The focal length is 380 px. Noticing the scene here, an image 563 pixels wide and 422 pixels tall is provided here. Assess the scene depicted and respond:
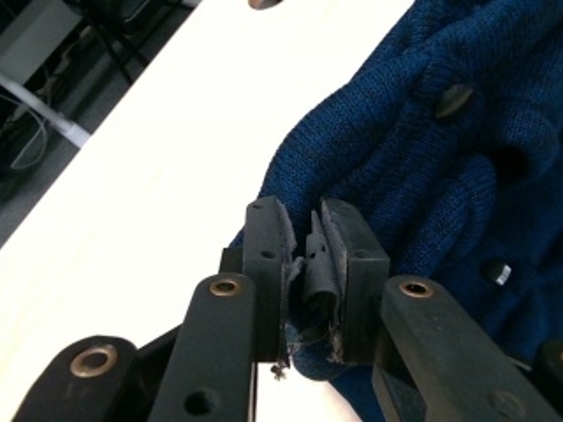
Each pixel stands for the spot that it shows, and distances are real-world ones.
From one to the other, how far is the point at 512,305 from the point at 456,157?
0.10 m

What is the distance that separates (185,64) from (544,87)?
0.33 meters

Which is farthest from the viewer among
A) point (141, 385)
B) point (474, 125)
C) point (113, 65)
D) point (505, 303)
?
point (113, 65)

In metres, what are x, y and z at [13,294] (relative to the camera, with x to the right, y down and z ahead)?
(-0.235, 0.073, 0.323)

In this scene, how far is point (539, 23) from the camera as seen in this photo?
0.354 feet

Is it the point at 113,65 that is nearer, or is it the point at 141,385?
the point at 141,385

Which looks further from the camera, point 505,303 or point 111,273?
point 111,273

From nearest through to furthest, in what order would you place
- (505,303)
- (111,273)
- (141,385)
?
(141,385), (505,303), (111,273)

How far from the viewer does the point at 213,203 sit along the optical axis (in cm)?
28.6

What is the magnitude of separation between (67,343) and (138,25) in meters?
1.03

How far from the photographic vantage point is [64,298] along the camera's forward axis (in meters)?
0.30

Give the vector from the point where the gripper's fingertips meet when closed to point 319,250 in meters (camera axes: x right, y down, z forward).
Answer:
(0.004, 0.002, -0.019)

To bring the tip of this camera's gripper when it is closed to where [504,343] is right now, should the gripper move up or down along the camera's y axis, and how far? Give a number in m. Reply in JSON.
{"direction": "down", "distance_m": 0.053}

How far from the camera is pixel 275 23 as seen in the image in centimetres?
35.4

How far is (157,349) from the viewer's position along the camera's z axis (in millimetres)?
68

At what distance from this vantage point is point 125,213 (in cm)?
31.6

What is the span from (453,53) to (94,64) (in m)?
2.16

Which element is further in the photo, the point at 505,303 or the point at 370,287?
the point at 505,303

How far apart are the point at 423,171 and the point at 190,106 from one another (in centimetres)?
27.7

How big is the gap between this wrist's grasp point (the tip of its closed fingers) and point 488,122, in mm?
71

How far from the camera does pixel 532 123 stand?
116 mm

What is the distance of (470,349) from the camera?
0.06m

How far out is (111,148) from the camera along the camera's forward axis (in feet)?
1.20

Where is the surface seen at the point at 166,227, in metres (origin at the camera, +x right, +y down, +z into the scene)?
(-0.089, 0.013, 0.292)

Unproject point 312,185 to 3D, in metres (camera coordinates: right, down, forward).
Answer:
(0.009, -0.008, 0.115)

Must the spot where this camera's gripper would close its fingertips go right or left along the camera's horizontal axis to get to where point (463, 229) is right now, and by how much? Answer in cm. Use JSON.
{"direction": "right", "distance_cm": 4.9}

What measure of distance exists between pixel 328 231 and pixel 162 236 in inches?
8.65
